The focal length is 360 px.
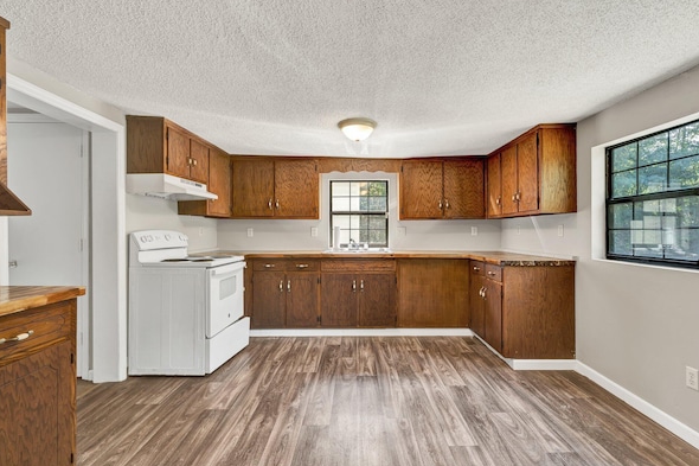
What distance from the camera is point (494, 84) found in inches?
89.5

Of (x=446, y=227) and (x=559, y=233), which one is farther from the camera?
(x=446, y=227)

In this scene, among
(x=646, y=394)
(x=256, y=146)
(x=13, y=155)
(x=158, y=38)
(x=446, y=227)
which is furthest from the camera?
(x=446, y=227)

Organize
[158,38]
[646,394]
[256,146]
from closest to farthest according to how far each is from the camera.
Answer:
[158,38], [646,394], [256,146]

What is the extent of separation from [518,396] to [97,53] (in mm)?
3428

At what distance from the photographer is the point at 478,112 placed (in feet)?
9.14

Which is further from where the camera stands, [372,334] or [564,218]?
[372,334]

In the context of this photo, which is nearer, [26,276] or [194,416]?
[194,416]

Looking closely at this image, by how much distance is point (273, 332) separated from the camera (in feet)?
13.8

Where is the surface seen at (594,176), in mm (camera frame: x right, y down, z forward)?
(1999, -464, 2878)

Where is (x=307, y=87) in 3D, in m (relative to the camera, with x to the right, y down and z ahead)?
(-0.27, -0.95, 2.35)

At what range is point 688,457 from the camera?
187cm

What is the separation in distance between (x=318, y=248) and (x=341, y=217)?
0.52 m

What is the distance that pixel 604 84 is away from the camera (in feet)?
7.39

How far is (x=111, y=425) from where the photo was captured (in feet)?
7.52

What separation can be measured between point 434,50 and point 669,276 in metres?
1.98

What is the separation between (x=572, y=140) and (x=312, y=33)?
2566 millimetres

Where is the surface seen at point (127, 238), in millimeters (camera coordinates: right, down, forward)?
(-1818, 48, 3000)

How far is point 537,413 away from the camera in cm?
235

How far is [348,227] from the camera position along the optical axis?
4.86 m

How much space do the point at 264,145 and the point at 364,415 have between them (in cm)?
284

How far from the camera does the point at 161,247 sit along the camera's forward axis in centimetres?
323

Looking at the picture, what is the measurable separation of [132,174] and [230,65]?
5.00ft
